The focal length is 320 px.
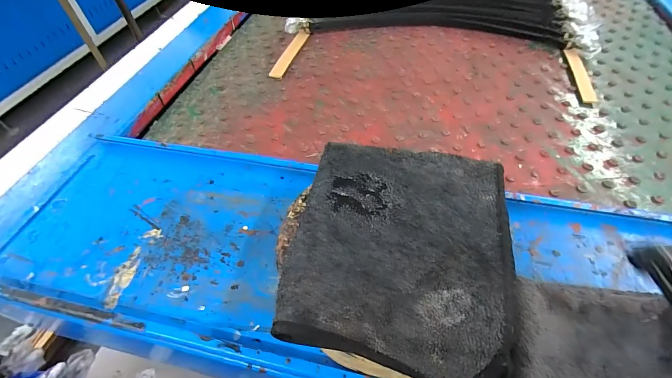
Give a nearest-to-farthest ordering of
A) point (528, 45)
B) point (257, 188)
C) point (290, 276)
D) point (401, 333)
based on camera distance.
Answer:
point (401, 333)
point (290, 276)
point (257, 188)
point (528, 45)

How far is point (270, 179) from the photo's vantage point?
364 mm

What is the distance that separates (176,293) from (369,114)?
32.4 cm

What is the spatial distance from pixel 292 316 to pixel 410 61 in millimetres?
477

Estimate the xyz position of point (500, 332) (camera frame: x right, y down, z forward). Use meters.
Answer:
(0.097, 0.085, 0.192)

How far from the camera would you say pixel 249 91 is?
1.678ft

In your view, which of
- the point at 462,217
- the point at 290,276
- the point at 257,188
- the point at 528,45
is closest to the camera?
the point at 290,276

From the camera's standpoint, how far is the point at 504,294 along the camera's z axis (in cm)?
20.6

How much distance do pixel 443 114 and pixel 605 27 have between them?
422 mm

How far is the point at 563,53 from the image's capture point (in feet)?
1.754

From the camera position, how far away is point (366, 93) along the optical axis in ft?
1.608

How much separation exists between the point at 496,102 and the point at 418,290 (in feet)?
1.213

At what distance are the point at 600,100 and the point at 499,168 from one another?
31.8 cm

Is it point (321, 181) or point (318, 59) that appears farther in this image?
point (318, 59)

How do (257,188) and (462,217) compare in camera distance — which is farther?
(257,188)

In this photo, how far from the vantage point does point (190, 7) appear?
691 millimetres

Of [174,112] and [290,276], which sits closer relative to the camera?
[290,276]

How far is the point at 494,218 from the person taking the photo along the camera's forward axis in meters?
0.243

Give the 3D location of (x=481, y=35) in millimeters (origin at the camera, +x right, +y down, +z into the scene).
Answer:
(266, -281, 591)

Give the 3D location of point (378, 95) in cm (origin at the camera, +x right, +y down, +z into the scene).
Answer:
(6.3, -14.1, 48.6)

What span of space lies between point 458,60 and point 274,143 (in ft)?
1.123

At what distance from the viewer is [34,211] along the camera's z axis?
13.92 inches

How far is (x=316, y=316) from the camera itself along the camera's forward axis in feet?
0.645
